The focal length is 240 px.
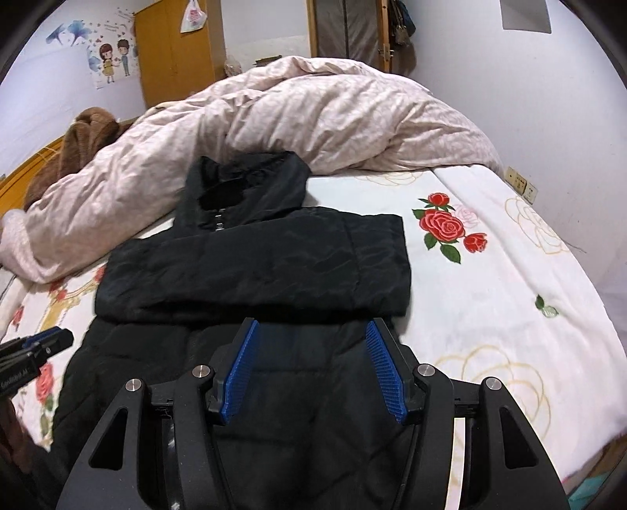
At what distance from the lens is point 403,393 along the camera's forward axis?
67 millimetres

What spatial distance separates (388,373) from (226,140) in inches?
24.16

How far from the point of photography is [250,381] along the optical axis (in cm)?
21.2

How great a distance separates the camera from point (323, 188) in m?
0.534

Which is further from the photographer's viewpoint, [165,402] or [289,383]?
[289,383]

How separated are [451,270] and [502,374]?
0.176 m

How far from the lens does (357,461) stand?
150 mm

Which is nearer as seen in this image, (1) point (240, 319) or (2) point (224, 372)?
(2) point (224, 372)

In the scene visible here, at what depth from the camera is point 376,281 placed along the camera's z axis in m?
0.271

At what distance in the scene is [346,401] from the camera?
0.623 feet

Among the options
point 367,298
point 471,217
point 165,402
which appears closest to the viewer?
point 165,402

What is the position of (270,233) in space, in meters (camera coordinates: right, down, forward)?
(-0.054, -0.038, 0.308)

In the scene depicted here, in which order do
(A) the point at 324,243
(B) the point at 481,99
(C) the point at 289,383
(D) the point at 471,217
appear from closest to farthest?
(C) the point at 289,383, (A) the point at 324,243, (D) the point at 471,217, (B) the point at 481,99

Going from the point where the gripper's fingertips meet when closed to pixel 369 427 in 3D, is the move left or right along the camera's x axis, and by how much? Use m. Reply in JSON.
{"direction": "right", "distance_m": 0.048}

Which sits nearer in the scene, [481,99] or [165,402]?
[165,402]

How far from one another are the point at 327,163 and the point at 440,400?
1.855 ft

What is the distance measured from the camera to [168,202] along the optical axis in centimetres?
50.3

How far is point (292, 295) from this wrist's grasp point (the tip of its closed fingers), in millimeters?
122

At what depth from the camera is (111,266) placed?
0.326 m

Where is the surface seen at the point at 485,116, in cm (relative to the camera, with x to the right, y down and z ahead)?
(106.7, -90.6, 99.0)

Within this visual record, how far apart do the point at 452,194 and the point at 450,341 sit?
1.121 ft

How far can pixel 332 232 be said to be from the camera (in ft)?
1.011

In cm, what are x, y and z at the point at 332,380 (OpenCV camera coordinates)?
(1.8, 11.0, 20.7)

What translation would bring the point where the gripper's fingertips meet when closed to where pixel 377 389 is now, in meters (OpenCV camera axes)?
(0.058, 0.079, 0.064)

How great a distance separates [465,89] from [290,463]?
1958mm

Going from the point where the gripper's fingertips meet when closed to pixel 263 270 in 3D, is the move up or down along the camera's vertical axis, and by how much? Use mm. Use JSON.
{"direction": "up", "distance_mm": 28}

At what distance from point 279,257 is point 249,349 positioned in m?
0.188
